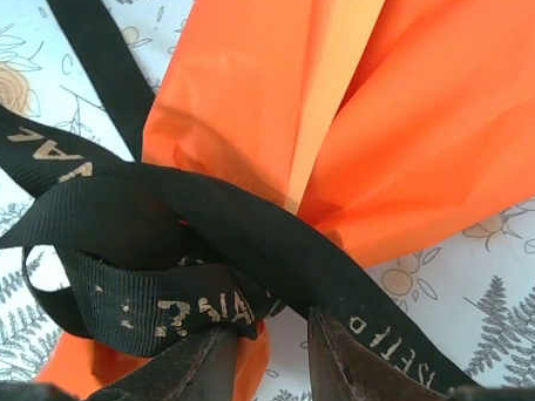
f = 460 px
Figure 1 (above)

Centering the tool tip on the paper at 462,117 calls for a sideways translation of 5.7 cm right.
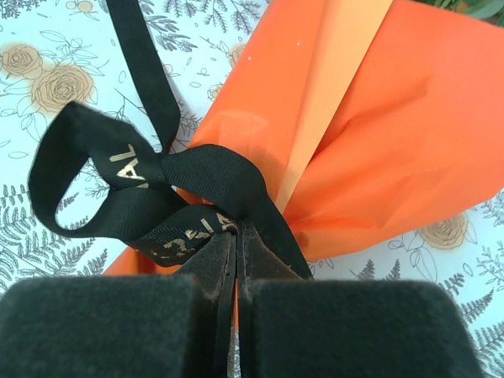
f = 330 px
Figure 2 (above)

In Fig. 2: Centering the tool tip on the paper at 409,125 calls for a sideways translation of 9.4 cm right.
